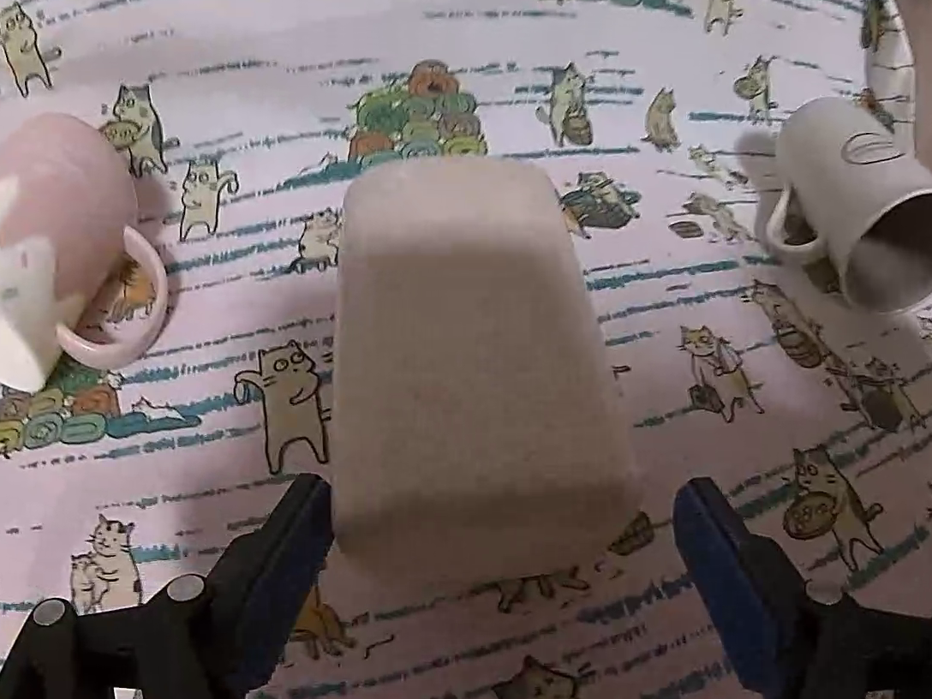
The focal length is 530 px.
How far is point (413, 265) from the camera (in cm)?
12.7
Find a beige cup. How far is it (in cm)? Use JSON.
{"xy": [478, 361], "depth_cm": 11.4}
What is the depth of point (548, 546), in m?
0.115
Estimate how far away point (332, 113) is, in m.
0.244
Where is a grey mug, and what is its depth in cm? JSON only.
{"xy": [872, 216], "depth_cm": 18.8}
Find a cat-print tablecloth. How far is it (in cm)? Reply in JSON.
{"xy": [469, 696], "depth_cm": 11.6}
